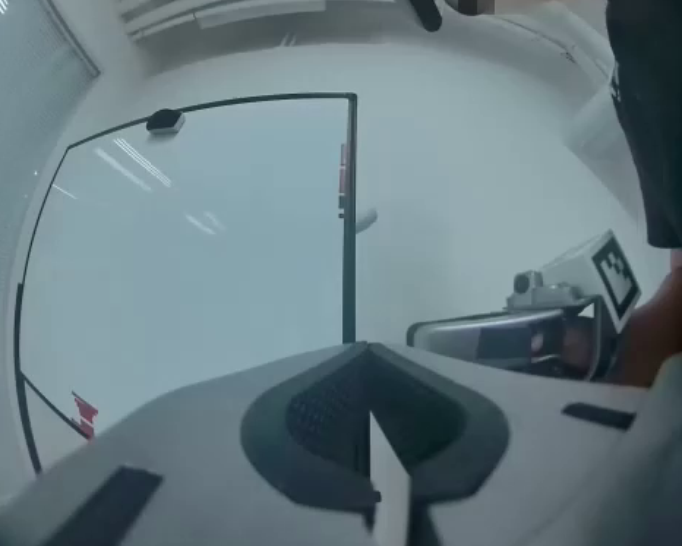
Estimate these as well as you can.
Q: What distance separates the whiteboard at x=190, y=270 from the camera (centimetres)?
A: 38.3
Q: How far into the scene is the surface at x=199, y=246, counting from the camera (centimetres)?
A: 38.9
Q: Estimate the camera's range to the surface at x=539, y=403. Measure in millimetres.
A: 43
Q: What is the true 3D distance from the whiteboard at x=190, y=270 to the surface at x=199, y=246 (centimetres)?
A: 4.7
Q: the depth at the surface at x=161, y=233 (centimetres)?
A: 39.8
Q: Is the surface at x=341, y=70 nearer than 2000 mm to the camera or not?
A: yes
